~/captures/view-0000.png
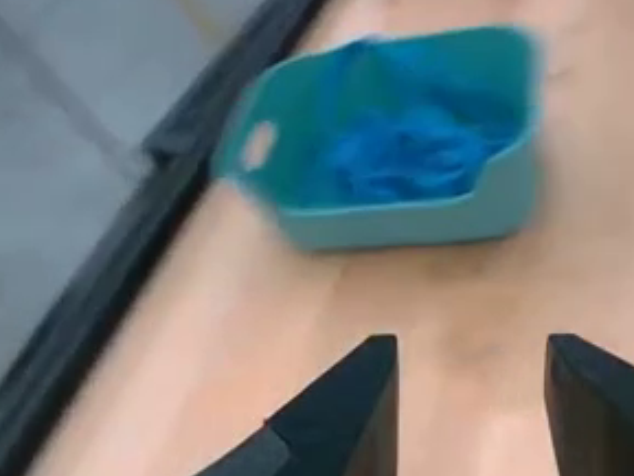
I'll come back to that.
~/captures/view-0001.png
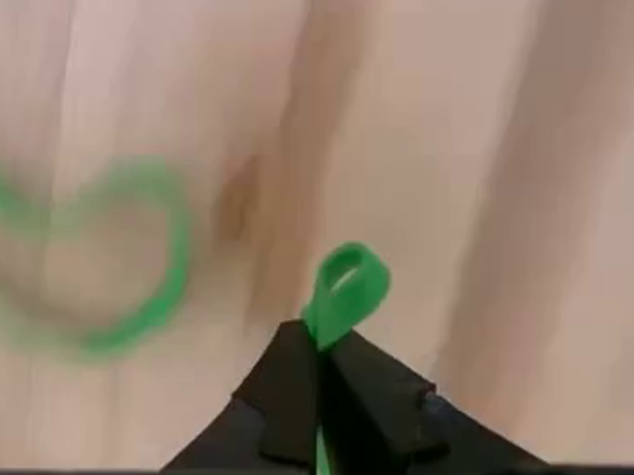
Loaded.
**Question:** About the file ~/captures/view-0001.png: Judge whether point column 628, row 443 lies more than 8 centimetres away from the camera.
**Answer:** yes

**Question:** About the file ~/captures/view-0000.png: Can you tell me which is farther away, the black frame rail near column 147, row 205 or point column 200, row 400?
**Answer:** the black frame rail near column 147, row 205

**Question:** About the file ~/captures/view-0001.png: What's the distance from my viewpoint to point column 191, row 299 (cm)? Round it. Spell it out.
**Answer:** thirteen centimetres

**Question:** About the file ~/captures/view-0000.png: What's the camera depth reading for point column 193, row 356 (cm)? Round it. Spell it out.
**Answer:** thirty-six centimetres

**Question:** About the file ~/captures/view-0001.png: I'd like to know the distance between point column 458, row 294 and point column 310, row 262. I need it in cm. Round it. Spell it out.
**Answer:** four centimetres

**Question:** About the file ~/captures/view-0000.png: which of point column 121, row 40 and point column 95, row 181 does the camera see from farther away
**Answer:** point column 121, row 40

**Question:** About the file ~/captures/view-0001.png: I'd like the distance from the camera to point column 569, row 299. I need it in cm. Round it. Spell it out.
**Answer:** fourteen centimetres

